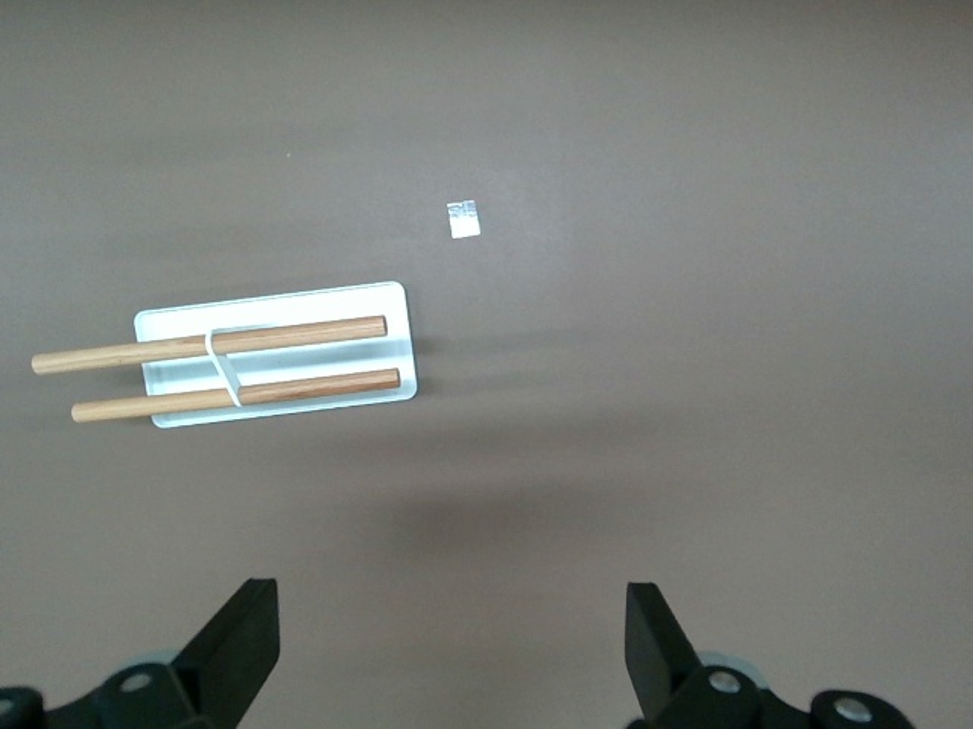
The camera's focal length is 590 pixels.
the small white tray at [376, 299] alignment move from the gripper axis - Left 0.093m, up 0.094m.
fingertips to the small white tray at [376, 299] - 0.393m.
